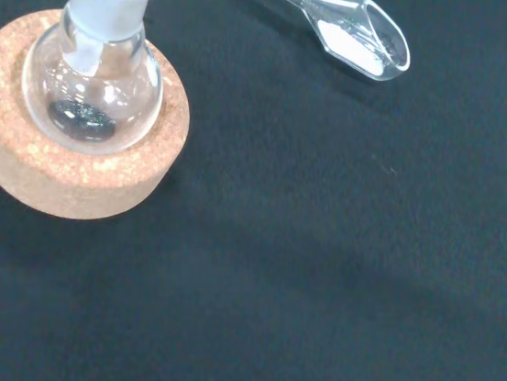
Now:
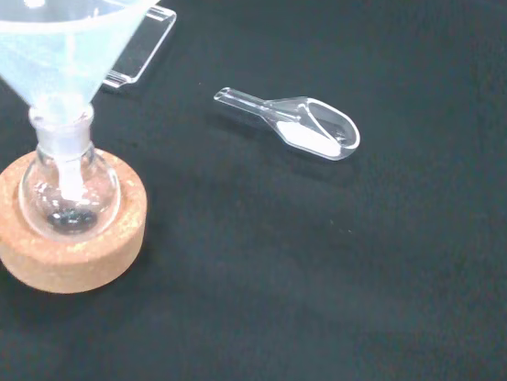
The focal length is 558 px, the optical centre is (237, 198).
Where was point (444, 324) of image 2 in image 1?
[480, 285]
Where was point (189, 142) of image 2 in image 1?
[216, 29]
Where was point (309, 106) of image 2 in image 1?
[366, 8]
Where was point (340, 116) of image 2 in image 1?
[391, 25]
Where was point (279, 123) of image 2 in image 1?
[320, 23]
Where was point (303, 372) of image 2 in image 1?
[348, 334]
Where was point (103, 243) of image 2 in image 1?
[140, 163]
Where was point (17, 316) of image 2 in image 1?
[9, 245]
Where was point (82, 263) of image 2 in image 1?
[111, 188]
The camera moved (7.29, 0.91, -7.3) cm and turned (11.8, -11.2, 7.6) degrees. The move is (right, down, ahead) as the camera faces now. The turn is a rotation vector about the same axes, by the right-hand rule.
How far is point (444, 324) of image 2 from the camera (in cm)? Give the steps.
Same point in image 1: (480, 285)
Lens distortion: small
With the camera's turn undone = (480, 285) rotated by (-11.8, 11.2, -7.6) degrees = (662, 379)
Shift in x = 662 − 444 = 218 px
Pixels from centre = 662 − 237 = 425 px
Depth = (focal length × move right − pixels from centre × move ahead) ÷ shift = (558 × 7.29 − 425 × (-7.3)) ÷ 218 = (4067.82 − (-3102.5)) ÷ 218 = 7170.32 ÷ 218 = 32.9 cm
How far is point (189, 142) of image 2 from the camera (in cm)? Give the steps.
Same point in image 1: (216, 29)
Lens distortion: small
With the camera's turn undone = (216, 29) rotated by (-11.8, 11.2, -7.6) degrees = (310, 145)
Shift in x = 310 − 189 = 121 px
Pixels from centre = 310 − 237 = 73 px
Depth = (focal length × move right − pixels from centre × move ahead) ÷ shift = (558 × 7.29 − 73 × (-7.3)) ÷ 121 = (4067.82 − (-532.9)) ÷ 121 = 4600.72 ÷ 121 = 38.0 cm
